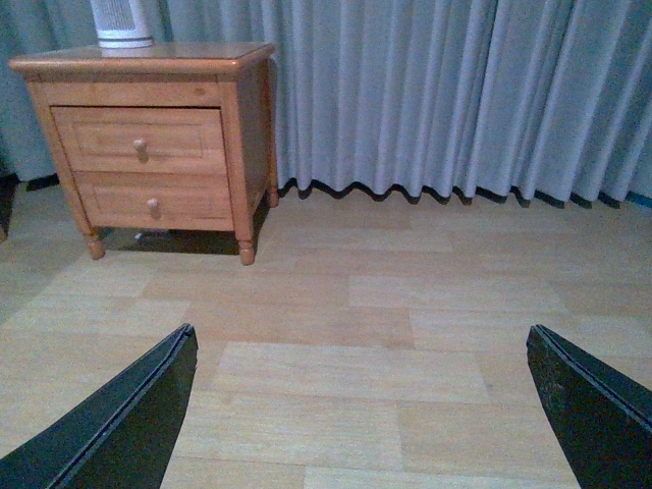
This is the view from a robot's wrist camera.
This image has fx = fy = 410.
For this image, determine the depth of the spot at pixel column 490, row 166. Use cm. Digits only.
128.7
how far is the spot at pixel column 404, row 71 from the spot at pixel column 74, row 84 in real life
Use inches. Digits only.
32.7
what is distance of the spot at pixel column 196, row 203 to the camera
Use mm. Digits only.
935
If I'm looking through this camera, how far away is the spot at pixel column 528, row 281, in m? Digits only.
1.025
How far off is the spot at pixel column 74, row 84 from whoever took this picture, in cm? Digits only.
83.2
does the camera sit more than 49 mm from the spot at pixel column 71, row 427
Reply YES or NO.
YES
